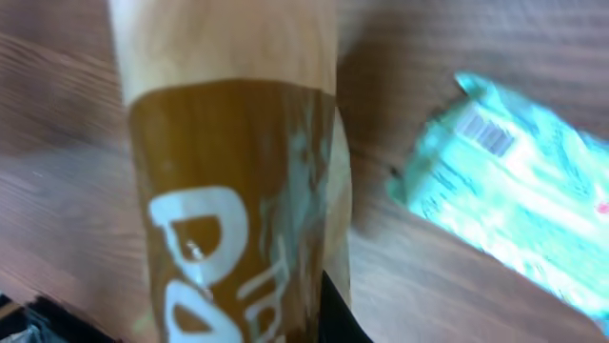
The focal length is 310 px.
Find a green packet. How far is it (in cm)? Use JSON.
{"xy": [504, 179], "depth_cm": 16.6}
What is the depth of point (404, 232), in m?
0.199
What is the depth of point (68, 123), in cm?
28.4
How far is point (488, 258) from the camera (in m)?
0.185
